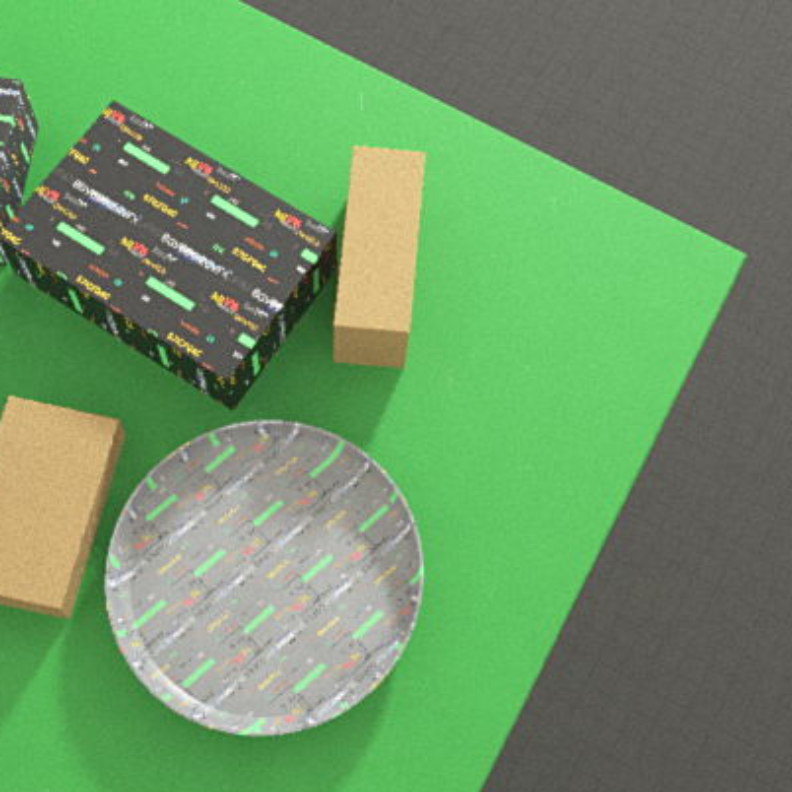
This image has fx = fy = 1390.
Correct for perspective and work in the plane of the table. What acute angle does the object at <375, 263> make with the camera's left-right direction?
around 85 deg
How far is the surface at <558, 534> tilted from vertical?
around 90 deg
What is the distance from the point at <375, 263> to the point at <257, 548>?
around 9.2 inches
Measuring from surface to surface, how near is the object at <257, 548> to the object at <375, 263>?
around 2.6 inches
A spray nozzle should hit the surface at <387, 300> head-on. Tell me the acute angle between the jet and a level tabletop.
around 90 deg
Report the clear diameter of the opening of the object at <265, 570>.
around 8.9 inches
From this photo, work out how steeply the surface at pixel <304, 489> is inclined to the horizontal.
around 0 deg
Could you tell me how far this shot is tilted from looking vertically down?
around 20 deg
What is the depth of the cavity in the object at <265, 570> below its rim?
around 0.9 inches
